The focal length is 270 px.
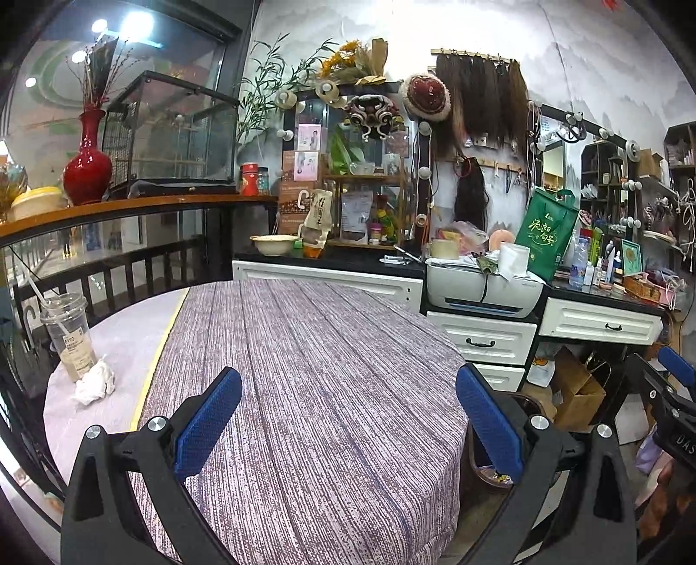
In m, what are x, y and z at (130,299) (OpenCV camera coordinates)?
(-1.181, 0.040, 1.087)

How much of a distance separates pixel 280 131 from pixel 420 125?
73.0 centimetres

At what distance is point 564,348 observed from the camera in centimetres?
104.5

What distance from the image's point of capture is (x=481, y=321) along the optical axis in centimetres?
84.1

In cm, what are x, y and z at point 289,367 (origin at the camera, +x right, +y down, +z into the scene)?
(-8.8, 11.2, 37.5)

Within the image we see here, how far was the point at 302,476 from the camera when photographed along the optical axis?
0.648ft

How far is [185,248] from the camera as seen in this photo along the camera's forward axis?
4.671 feet

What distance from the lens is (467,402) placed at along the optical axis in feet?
0.321

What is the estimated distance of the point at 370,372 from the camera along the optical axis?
37.3 cm

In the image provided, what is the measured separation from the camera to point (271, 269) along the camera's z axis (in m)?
1.015

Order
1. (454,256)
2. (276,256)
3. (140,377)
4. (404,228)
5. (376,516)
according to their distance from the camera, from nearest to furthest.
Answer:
1. (376,516)
2. (140,377)
3. (454,256)
4. (276,256)
5. (404,228)

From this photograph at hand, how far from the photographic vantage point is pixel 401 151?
3.559ft

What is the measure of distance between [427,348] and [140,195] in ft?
3.069

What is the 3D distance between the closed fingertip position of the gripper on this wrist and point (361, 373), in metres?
0.253

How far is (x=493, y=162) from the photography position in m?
1.012

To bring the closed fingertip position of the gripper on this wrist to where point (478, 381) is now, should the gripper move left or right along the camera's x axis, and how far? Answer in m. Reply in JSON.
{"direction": "right", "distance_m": 0.052}

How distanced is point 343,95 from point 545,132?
101.4cm

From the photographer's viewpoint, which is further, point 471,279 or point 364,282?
point 364,282

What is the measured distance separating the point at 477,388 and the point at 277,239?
100.7 cm

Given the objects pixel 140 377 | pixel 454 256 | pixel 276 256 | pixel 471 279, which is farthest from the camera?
pixel 276 256

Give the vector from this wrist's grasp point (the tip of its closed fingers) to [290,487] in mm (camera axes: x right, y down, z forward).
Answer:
(-51, 137, 54)

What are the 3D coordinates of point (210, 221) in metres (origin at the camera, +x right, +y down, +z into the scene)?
(-0.868, -0.439, 1.477)

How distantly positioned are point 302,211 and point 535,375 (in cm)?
133.2

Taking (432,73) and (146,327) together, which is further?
(432,73)

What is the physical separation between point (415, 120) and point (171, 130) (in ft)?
3.874

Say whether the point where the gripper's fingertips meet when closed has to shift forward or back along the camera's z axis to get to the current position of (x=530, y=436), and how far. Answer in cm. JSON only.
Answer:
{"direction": "back", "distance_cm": 7.1}

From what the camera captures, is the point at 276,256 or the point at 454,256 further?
the point at 276,256
